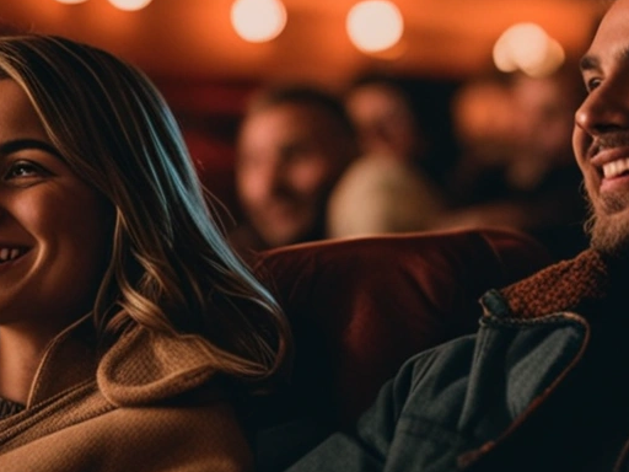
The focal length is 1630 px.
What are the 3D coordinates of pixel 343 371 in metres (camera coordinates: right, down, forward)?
(0.03, 0.15, 1.78)

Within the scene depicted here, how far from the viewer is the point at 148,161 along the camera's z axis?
69.8 inches

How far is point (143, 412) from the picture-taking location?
1.65m

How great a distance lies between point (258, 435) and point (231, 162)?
5.10m

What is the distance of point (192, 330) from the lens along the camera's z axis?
1727 mm

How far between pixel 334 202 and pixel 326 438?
1.88 meters

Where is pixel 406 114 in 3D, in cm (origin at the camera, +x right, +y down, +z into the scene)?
(26, -35, 463)

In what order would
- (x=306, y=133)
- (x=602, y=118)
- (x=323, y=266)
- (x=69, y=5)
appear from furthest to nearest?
(x=69, y=5) > (x=306, y=133) > (x=323, y=266) > (x=602, y=118)

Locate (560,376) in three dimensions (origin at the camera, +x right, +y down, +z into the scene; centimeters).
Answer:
(22, 13, 147)

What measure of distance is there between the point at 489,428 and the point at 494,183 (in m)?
2.69

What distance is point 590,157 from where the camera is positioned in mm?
1607

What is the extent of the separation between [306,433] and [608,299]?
1.19ft

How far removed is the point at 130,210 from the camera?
5.70ft

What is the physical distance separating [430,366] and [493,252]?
285 mm

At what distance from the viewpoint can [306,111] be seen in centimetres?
372

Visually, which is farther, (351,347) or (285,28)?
(285,28)

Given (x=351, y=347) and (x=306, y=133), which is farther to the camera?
(x=306, y=133)

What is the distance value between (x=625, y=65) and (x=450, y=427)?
402mm

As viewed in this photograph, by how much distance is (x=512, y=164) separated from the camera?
167 inches

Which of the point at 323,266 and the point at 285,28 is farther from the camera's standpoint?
the point at 285,28

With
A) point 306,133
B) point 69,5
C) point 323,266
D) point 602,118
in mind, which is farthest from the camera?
point 69,5

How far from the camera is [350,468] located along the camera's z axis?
158 centimetres

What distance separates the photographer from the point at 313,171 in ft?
12.0
